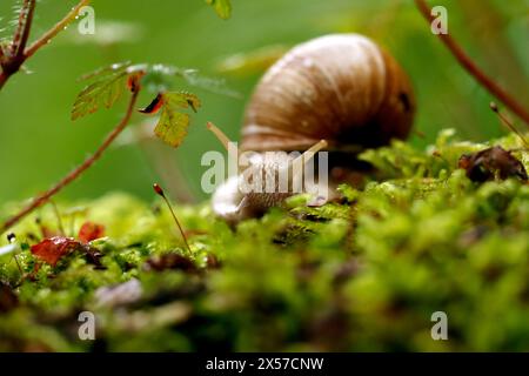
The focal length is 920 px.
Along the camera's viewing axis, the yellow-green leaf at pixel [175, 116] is 0.21 meters out.
